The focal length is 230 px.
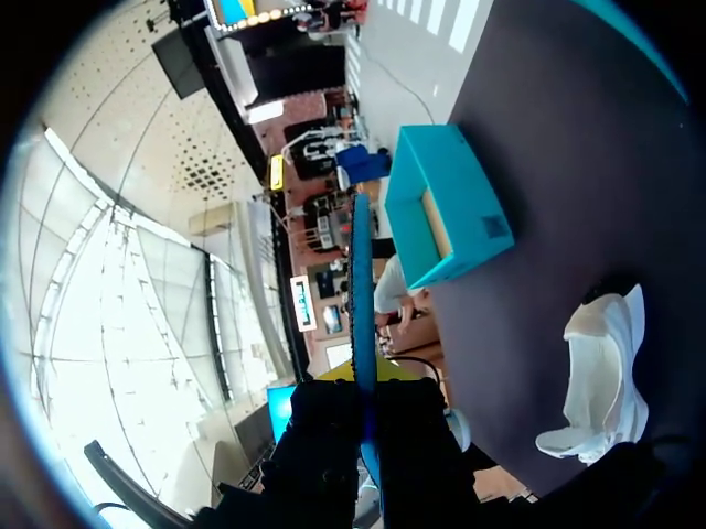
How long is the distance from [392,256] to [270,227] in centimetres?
609.5

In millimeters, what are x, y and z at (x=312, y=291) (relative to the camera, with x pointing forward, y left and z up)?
(6910, 1690, -615)

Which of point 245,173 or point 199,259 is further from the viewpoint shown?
point 245,173

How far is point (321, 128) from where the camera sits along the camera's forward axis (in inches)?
173.53

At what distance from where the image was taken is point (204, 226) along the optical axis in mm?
5287

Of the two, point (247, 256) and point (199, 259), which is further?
point (247, 256)

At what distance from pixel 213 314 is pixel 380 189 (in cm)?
520.4

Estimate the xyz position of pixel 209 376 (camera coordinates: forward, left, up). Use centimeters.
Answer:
(416.8, 380.2, -251.1)

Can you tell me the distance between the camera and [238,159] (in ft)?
17.341

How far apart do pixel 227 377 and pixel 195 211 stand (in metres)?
4.831

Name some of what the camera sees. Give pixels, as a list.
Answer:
- insole (363,288)
- shoe (601,380)

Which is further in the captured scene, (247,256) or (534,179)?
(247,256)

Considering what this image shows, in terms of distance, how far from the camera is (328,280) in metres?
6.922

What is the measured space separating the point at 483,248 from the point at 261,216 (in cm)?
758.9

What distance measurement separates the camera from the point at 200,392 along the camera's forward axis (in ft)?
12.093

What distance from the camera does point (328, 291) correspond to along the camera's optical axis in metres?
6.868

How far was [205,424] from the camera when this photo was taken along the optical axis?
3.282 m

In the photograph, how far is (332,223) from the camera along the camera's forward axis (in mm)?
5535
